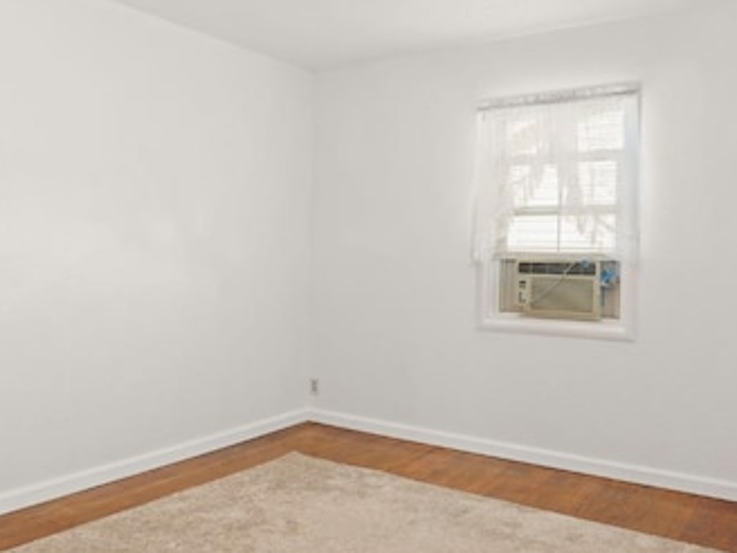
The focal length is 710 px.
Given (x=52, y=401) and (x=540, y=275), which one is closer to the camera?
(x=52, y=401)

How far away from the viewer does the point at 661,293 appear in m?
4.08

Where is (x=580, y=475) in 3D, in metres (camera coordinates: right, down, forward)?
(1.22, 1.15, 4.28)

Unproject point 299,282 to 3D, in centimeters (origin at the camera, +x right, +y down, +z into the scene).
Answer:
(-53, 3, 530)

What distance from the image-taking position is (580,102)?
4.27m

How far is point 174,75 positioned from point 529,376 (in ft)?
9.37

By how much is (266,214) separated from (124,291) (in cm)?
132

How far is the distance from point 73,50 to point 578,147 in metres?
2.92

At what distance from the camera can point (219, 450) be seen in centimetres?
453

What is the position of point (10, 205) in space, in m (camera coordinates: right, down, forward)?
(-1.75, -0.35, 3.33)

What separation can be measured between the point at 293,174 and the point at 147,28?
1.57 meters

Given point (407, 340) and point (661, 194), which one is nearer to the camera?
point (661, 194)

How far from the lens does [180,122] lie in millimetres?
4237

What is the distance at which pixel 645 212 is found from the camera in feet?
13.5

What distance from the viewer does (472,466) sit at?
4391 millimetres

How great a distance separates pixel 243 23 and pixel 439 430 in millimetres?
2907

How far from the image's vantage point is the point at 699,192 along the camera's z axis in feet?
13.0

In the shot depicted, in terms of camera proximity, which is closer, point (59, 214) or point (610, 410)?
point (59, 214)

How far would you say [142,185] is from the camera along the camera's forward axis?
4015 millimetres

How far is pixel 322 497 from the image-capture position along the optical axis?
12.2 feet

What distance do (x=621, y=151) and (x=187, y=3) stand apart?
8.54 ft
